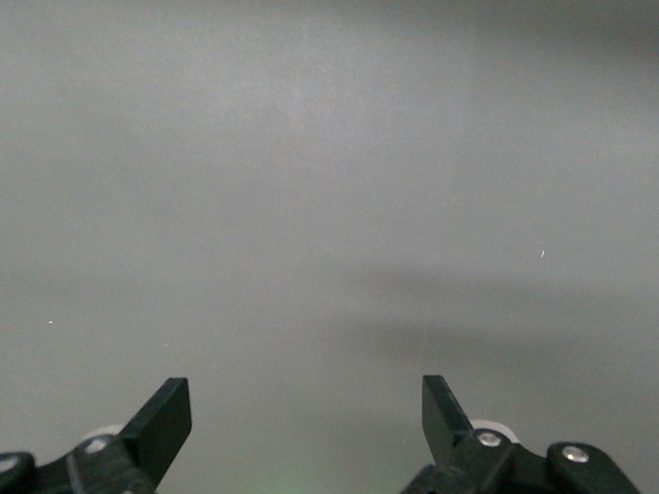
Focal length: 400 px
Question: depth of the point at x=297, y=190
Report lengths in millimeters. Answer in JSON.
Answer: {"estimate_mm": 536}

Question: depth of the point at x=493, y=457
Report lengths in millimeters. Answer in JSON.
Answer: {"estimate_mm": 98}

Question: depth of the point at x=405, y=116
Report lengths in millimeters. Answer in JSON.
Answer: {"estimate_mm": 504}

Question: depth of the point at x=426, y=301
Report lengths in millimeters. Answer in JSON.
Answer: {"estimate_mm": 551}

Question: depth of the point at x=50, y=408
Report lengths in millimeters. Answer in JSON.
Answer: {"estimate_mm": 648}

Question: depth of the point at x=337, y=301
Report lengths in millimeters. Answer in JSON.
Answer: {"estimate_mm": 563}

